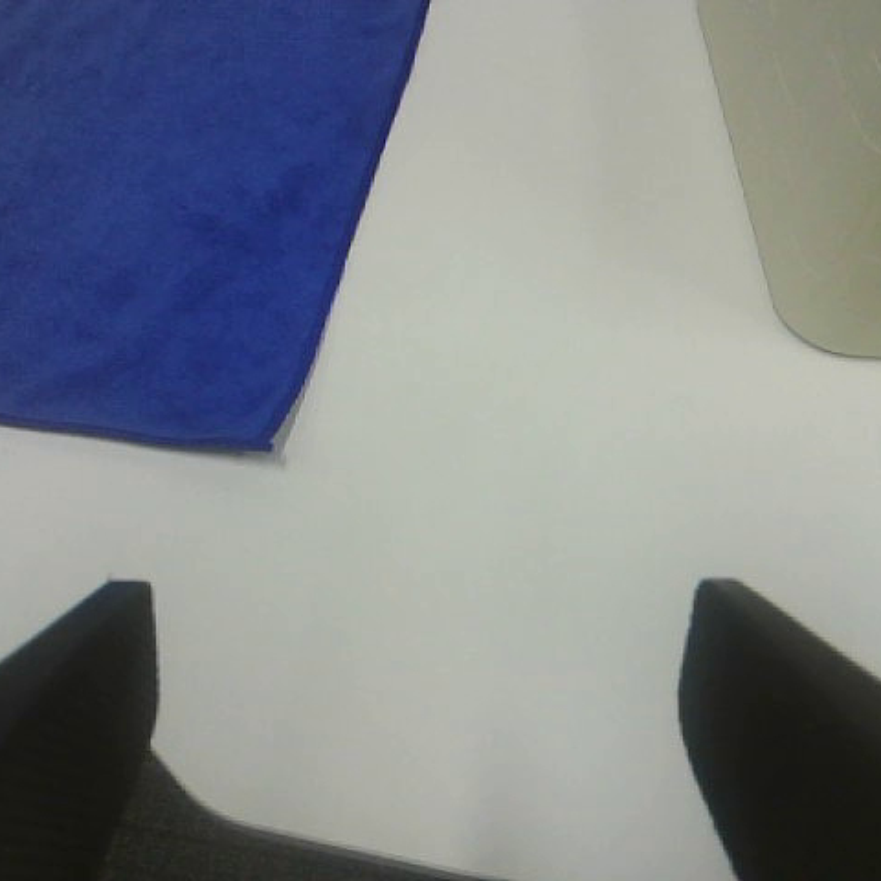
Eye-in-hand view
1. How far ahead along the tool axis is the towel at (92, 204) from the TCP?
0.345 meters along the approach axis.
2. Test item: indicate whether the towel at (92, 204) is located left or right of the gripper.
Going by the photo, left.
